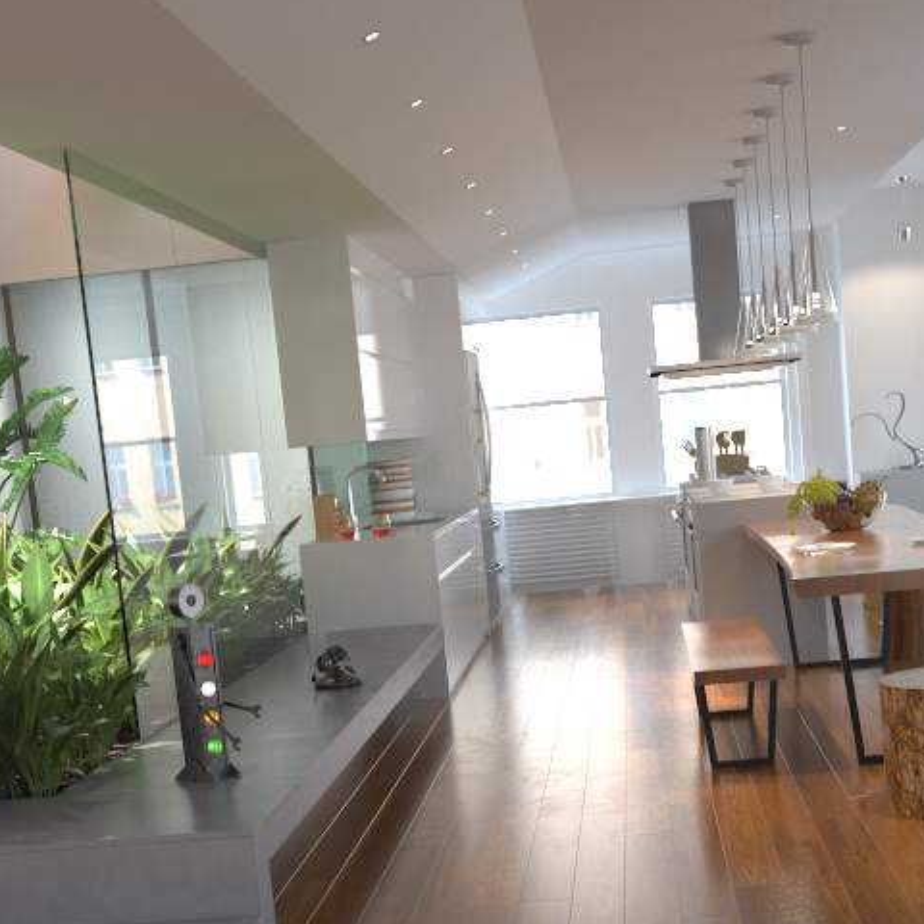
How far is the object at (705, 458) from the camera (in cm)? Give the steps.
Edges: (702, 425), (707, 484)
Physical size ~ 35.6 cm
Size in the image = sqrt((707 - 702)**2 + (484 - 425)**2) = 59 px
Focal length ~ 1710 px
Distance = focal length * physical size / size in the image = 1710 * 35.6 / 59 = 1031.8 cm
